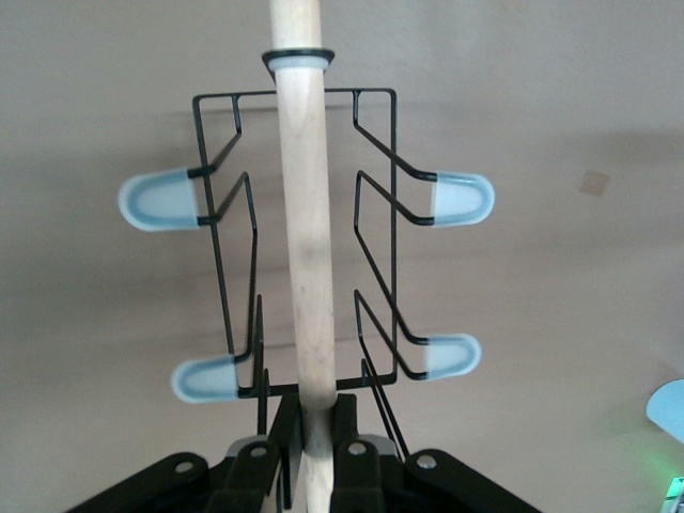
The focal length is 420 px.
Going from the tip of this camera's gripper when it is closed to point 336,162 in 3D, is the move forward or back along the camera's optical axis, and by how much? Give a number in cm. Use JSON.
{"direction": "forward", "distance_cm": 21.9}

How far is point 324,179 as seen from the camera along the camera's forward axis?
121mm

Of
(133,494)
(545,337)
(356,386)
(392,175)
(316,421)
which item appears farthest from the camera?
(545,337)

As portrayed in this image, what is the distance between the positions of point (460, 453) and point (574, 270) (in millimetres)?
283

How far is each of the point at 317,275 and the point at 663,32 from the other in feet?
1.472

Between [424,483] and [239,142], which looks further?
[239,142]

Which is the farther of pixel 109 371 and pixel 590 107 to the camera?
pixel 109 371

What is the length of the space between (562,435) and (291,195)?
61.0cm

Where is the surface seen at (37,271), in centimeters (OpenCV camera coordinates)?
(-28.5, 1.0, 38.0)

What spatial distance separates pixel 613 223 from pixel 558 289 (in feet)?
0.300

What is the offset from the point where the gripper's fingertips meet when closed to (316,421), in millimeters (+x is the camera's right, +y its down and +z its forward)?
(0, -6, -19)

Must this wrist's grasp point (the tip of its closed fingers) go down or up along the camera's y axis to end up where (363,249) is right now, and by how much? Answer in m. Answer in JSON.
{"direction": "up", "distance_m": 0.074}

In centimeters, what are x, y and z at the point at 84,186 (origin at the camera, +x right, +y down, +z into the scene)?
(-22.7, -6.5, 35.9)

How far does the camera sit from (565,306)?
0.485 metres

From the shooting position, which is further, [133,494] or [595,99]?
[595,99]

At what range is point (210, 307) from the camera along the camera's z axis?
42.0cm

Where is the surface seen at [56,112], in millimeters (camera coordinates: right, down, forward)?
(-235, -121, 334)

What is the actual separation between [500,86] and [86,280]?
0.428 m

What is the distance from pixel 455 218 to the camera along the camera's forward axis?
0.156 meters

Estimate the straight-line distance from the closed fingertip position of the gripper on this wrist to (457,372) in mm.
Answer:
63

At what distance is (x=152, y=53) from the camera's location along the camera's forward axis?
32.8 centimetres

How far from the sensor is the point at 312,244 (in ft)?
0.410

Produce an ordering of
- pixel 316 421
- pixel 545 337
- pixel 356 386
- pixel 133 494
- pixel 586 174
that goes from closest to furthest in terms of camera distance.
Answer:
pixel 133 494 → pixel 316 421 → pixel 356 386 → pixel 586 174 → pixel 545 337

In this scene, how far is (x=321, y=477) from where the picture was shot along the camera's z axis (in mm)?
155

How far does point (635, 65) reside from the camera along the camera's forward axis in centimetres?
38.9

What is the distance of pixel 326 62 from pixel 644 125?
438 mm

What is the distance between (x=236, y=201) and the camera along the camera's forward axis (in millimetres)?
384
